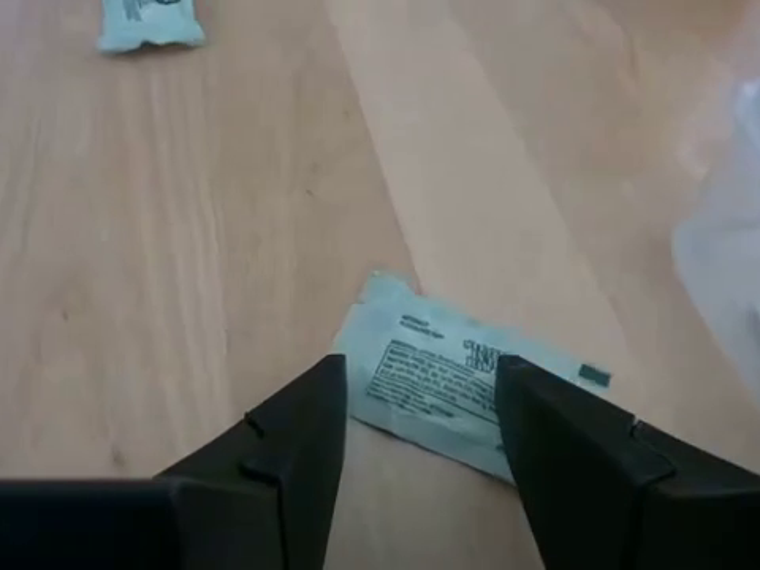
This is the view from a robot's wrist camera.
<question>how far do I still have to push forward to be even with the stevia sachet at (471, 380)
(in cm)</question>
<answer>0.8 centimeters</answer>
